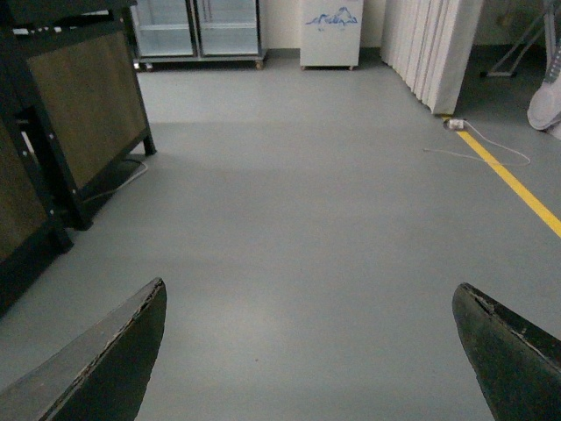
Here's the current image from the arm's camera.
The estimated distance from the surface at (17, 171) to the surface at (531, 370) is 118.1 centimetres.
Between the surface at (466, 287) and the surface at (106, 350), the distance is 9.0 centimetres.
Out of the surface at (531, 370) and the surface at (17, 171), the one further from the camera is the surface at (17, 171).
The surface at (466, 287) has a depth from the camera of 9.5 centimetres.
